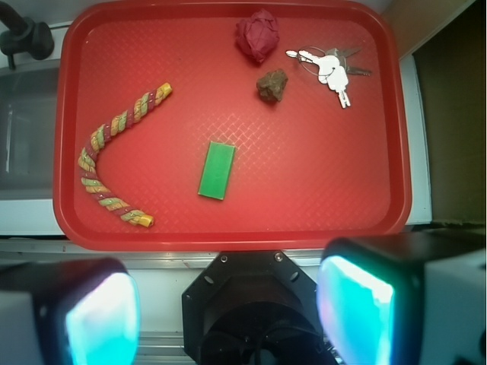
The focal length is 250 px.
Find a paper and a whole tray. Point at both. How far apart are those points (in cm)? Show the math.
Paper: at (256, 34), depth ≈ 26.9 cm
Whole tray: at (396, 152), depth ≈ 28.7 cm
Difference in the image plane ≈ 21.0 cm
Depth difference = 28.7 - 26.9 = 1.8 cm
Distance = sqrt(difference in the image plane^2 + depth difference^2) = sqrt(21.0^2 + 1.8^2) = 21.1 cm
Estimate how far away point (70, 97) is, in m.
0.283
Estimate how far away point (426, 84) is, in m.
0.298
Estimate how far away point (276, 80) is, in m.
0.269
